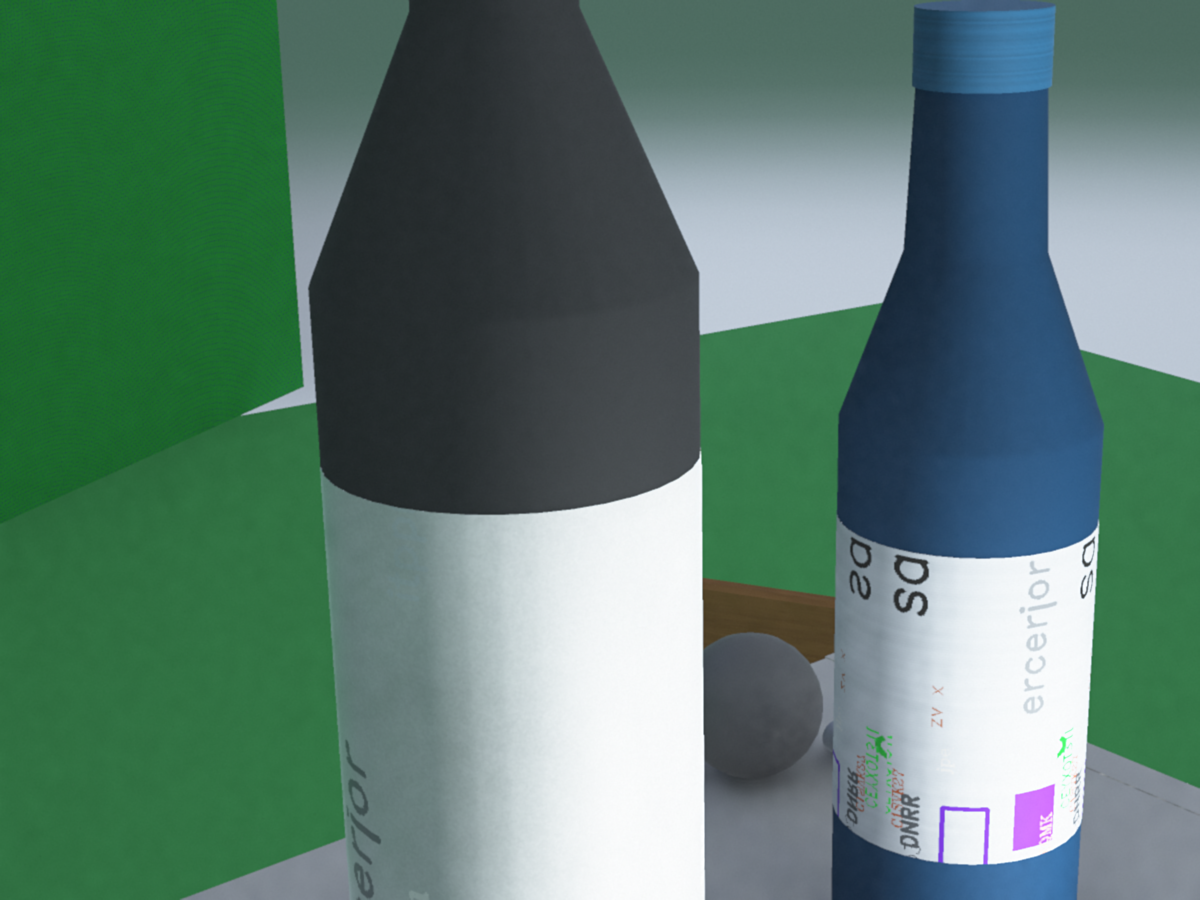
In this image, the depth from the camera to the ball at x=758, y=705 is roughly 55 centimeters.
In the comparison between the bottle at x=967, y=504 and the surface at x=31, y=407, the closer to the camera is the bottle at x=967, y=504.
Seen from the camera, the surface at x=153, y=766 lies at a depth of 348 centimeters.
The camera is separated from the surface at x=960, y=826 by 44 centimeters.
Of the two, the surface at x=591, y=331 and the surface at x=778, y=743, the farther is the surface at x=778, y=743.
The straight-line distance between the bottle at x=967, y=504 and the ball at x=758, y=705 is 15 centimeters.
